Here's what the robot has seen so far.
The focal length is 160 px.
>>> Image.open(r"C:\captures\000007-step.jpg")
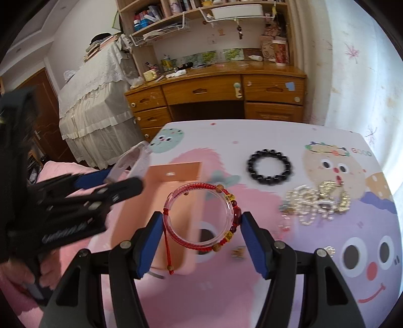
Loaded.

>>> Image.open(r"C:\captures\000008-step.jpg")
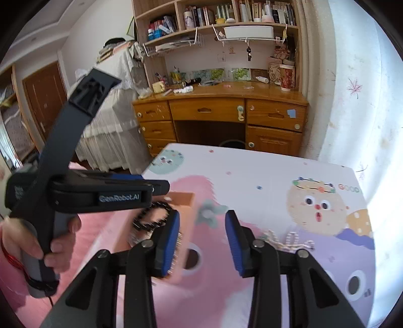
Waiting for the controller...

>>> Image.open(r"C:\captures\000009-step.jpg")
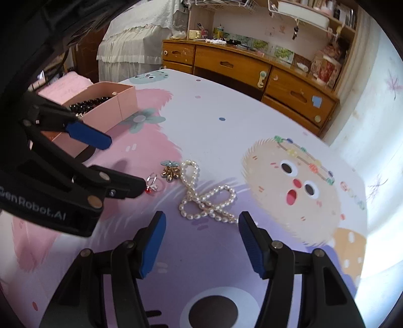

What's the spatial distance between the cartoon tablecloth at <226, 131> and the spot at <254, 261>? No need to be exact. 19 cm
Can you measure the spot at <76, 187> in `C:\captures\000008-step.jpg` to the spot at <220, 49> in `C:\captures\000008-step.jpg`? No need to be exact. 140 cm
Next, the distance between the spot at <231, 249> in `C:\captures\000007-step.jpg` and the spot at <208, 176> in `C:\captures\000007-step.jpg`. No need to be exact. 15 cm
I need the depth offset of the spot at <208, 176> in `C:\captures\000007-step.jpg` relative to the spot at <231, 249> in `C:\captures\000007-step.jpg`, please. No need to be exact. 10 cm
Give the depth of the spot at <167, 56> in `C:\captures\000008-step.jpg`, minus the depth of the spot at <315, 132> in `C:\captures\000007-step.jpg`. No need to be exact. 82 cm
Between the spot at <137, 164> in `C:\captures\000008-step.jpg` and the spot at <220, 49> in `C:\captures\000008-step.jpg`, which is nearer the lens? the spot at <220, 49> in `C:\captures\000008-step.jpg`
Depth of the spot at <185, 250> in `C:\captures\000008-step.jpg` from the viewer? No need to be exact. 25 cm
